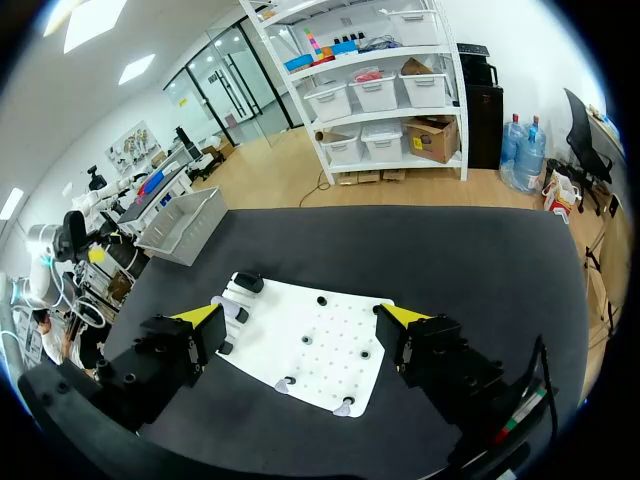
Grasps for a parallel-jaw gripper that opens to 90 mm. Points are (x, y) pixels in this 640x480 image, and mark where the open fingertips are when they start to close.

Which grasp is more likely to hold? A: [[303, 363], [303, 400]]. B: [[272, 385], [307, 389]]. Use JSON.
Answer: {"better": "B", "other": "slips"}

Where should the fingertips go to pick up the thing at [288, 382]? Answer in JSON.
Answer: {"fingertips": [[270, 379], [309, 394]]}

